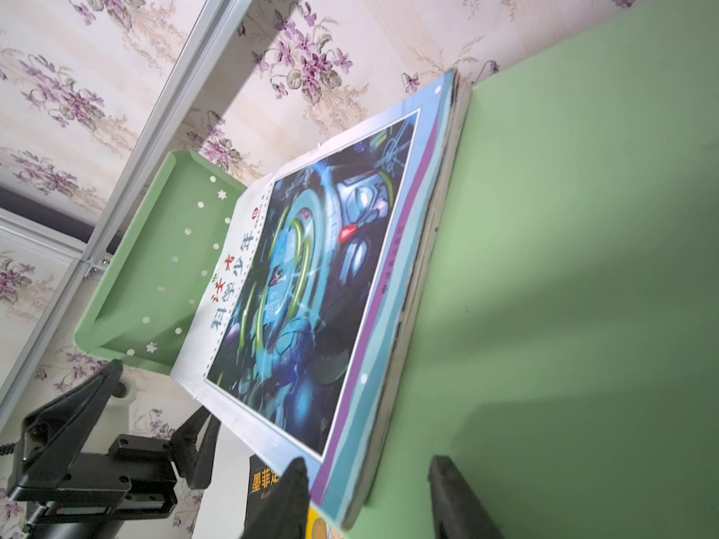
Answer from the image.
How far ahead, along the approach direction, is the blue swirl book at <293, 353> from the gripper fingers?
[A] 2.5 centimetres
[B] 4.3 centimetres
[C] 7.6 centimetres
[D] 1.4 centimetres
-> [C] 7.6 centimetres
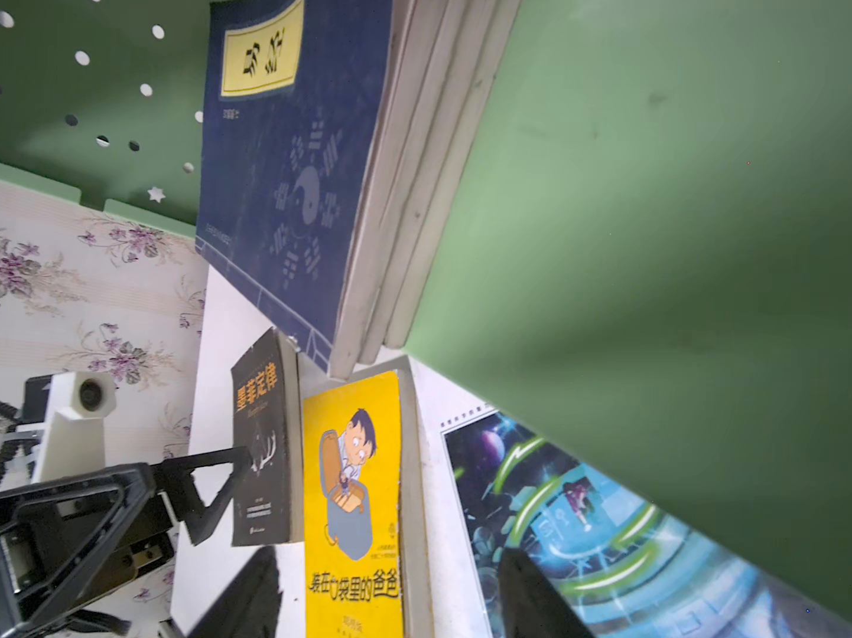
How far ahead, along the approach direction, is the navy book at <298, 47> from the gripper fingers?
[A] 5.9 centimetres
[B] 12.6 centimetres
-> [B] 12.6 centimetres
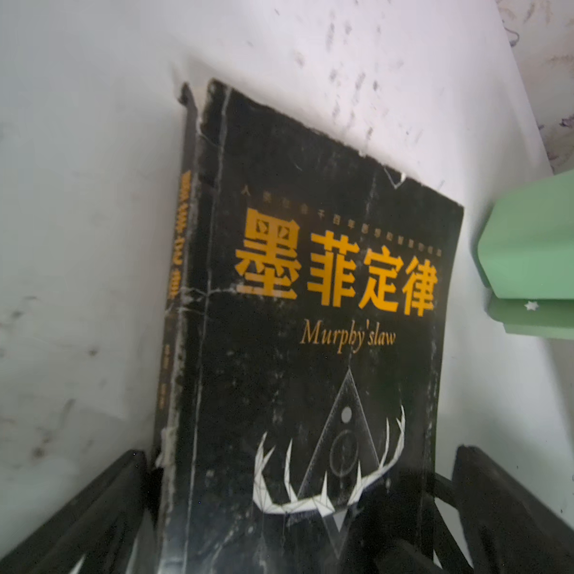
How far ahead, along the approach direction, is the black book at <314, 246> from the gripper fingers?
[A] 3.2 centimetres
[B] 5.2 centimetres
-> [B] 5.2 centimetres
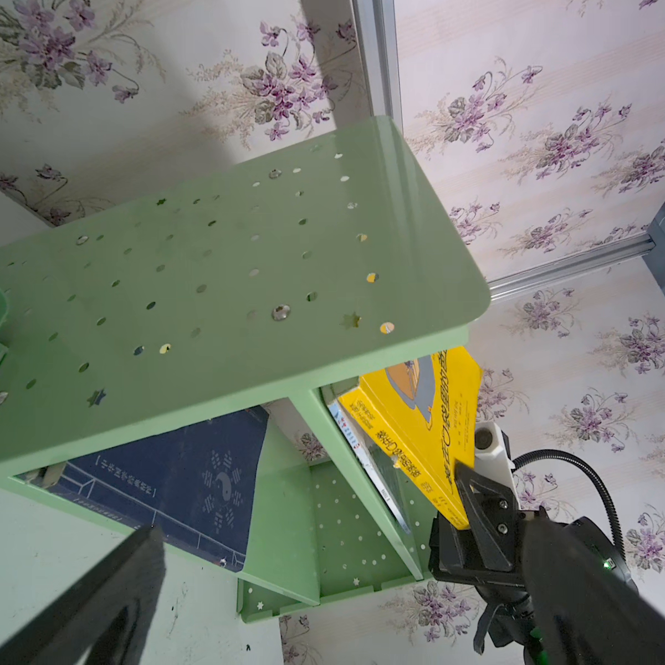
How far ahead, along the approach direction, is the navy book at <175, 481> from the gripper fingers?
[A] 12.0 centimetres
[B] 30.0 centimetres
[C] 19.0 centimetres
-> [A] 12.0 centimetres
